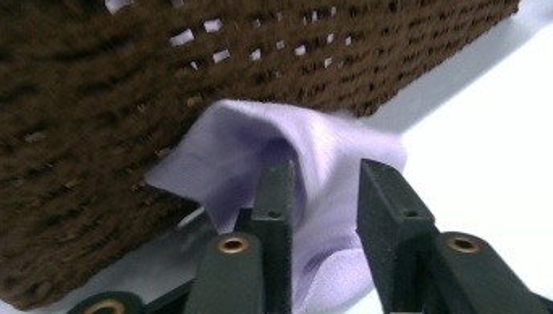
Question: Depth of the spot at (422, 140) minus depth of the basket wall located at (68, 97) (cm)? Write numbers in words.
Answer: eleven centimetres

Question: Distance, the sock located at (254, 141) to the basket wall located at (68, 97) (cm)? Write numbers in words.
Answer: five centimetres

Question: What is the depth value of the sock located at (254, 141) (cm)? Write numbers in words.
Answer: ten centimetres

Question: Based on this photo, what's the distance between the spot at (369, 97) and the spot at (440, 60) (cm)? Write numbers in words.
Answer: eight centimetres

Question: From this vantage point, how far off is the spot at (369, 97) (cm)? Write numbers in words.
Answer: twenty centimetres

